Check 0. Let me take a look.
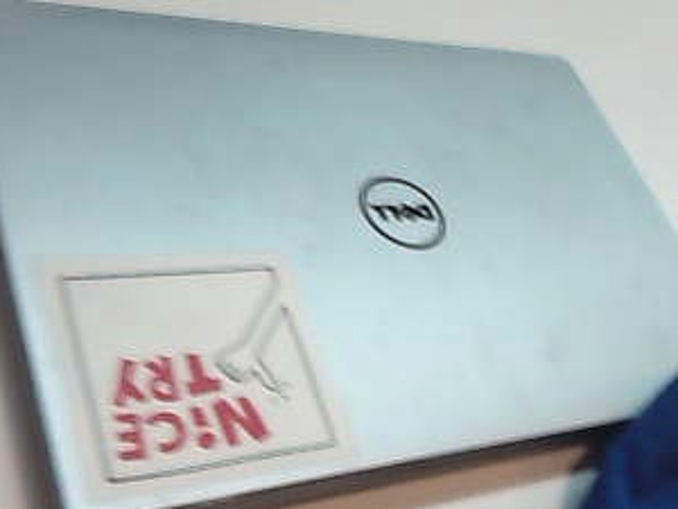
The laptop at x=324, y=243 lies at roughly 41.0 centimeters from the camera.
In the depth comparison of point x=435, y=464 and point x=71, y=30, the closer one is point x=435, y=464.
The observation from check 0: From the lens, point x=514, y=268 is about 44.5 centimeters away.
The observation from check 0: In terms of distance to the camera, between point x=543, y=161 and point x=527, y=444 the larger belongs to point x=543, y=161.
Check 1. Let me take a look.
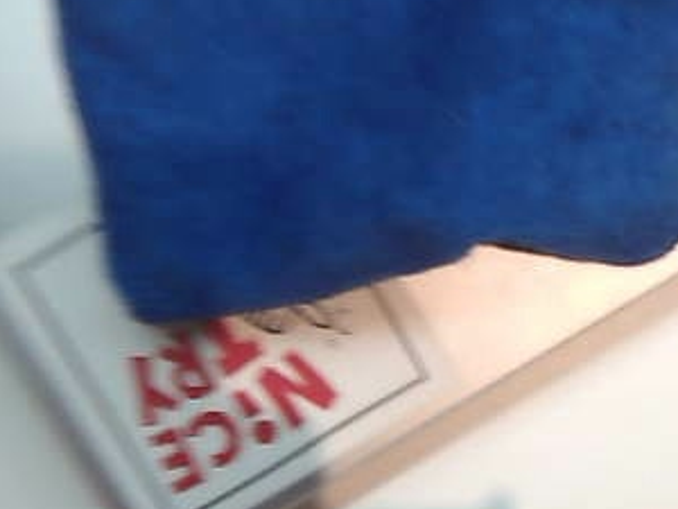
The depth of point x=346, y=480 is 28.8 centimeters.
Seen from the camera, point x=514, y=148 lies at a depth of 22.5 centimeters.
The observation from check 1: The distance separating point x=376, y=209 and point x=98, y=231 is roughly 8.6 centimeters.
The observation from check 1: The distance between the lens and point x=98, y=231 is 27.3 centimeters.
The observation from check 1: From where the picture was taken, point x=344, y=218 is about 22.9 centimeters away.
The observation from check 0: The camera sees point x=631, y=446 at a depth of 39.3 centimeters.
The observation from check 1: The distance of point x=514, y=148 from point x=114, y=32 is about 9.7 centimeters.
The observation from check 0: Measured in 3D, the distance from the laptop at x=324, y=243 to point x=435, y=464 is 9.9 centimeters.
